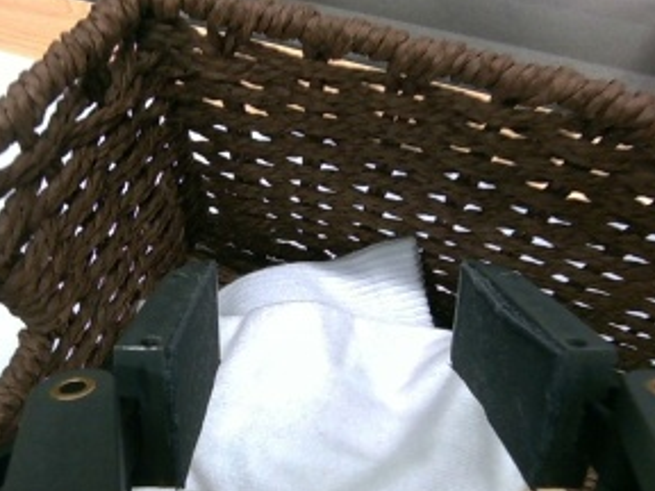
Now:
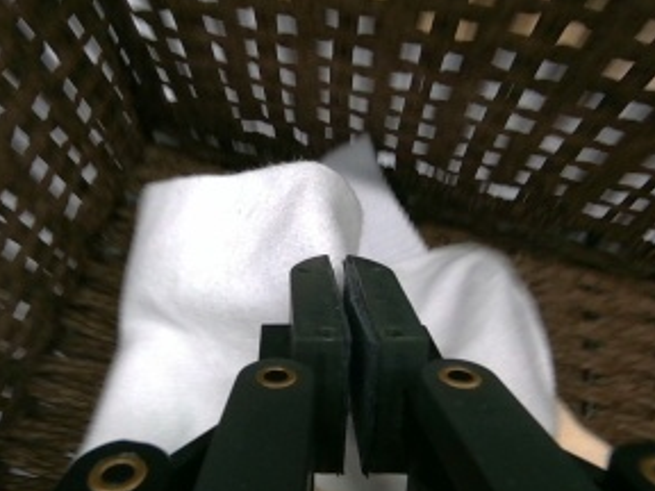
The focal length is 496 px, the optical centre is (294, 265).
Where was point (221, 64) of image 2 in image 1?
[265, 189]
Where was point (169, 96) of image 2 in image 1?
[212, 210]
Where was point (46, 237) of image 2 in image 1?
[98, 340]
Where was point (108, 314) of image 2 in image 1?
hidden
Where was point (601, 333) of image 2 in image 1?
hidden
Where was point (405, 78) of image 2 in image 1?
[431, 213]
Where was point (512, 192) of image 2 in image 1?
hidden
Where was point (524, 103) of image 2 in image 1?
[536, 240]
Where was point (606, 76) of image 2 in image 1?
[608, 224]
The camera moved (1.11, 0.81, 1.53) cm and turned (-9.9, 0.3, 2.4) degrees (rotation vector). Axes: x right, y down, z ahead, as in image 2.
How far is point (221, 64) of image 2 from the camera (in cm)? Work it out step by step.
In image 1: (265, 189)
Lens distortion: small
Without the rotation = (265, 189) rotated by (9.9, -0.3, -2.4) degrees = (256, 99)
Shift in x = 256 - 221 = 35 px
Pixels from centre = 256 - 294 = -38 px
Depth = (focal length * move right - pixels from centre * move ahead) / shift = (496 * 1.11 - (-38) * 1.53) / 35 = (550.56 - (-58.14)) / 35 = 608.7 / 35 = 17.4 cm
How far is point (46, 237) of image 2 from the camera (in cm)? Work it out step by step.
In image 1: (98, 340)
Lens distortion: small
Without the rotation = (98, 340) rotated by (9.9, -0.3, -2.4) degrees = (99, 262)
Shift in x = 99 - 46 = 53 px
Pixels from centre = 99 - 294 = -195 px
Depth = (focal length * move right - pixels from centre * move ahead) / shift = (496 * 1.11 - (-195) * 1.53) / 53 = (550.56 - (-298.35)) / 53 = 848.91 / 53 = 16.0 cm
